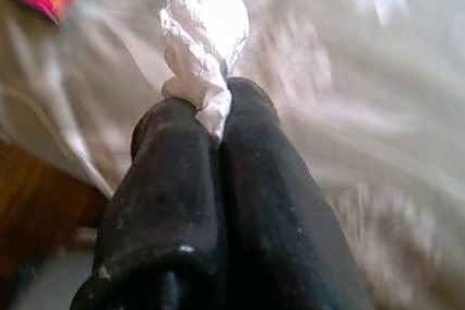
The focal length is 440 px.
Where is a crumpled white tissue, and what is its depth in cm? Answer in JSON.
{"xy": [204, 34], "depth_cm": 8.6}
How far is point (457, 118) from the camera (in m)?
0.266
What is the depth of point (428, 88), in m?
0.264
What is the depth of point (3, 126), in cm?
28.7
